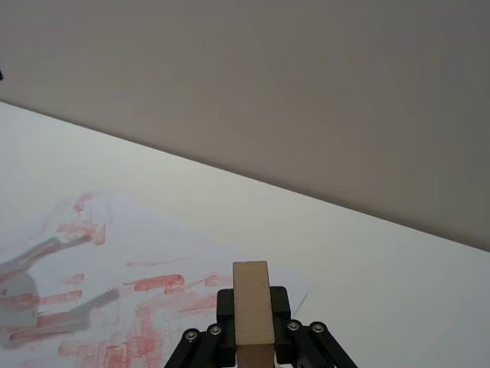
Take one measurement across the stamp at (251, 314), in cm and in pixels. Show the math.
Real size ≈ 1.7 cm
Endpoints: (234, 315), (273, 314)
Apparent size = √((273 - 234)² + (315 - 314)²) = 39 px
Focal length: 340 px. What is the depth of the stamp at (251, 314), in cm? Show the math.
Depth = focal length × real size / apparent size = 340 × 1.7 / 39 = 14.8 cm
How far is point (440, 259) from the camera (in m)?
0.317
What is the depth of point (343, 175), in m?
0.388
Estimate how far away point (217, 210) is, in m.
0.371
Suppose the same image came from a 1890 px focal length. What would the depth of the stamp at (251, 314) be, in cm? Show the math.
Depth = focal length × real size / apparent size = 1890 × 1.7 / 39 = 82.4 cm
